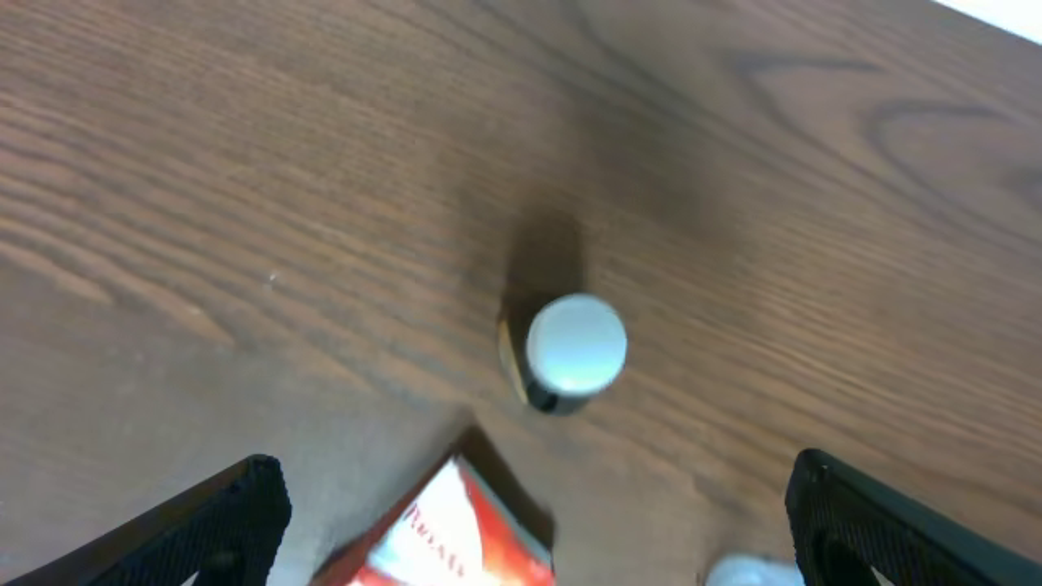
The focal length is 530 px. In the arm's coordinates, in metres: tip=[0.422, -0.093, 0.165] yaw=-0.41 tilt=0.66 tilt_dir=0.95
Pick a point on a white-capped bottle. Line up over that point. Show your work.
White-capped bottle: pixel (573, 345)
Spot straight below the gripper: (466, 424)
Gap right in the picture: about 0.026 m
Gap up in the picture: about 0.031 m
Picture right, in the arm's axes = (cos(yaw), sin(yaw)) = (cos(-0.41), sin(-0.41)) = (0.917, -0.399)
Picture up, in the arm's axes = (-sin(yaw), cos(yaw)) = (0.399, 0.917)
Move = gap right * picture right + gap up * picture up = 0.026 * (0.917, -0.399) + 0.031 * (0.399, 0.917) = (0.036, 0.018) m
Target = tip + move = (0.422, -0.093) + (0.036, 0.018) = (0.458, -0.075) m
Distance to move = sqrt(0.036^2 + 0.018^2) = 0.040 m
Lined up to begin with (within 0.02 m)? 0.040 >= 0.02, so no
